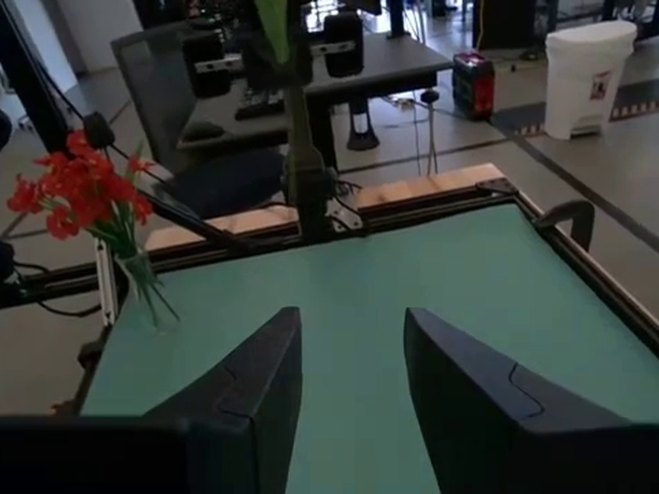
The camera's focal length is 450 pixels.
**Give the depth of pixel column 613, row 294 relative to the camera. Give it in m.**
0.596 m.

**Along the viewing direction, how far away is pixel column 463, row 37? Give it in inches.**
191.0 in.

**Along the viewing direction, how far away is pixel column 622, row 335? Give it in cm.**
55.6 cm.

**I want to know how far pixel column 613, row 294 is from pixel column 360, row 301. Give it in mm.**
337 mm.

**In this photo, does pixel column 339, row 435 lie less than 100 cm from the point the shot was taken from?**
Yes.

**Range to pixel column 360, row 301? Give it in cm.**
67.3 cm.

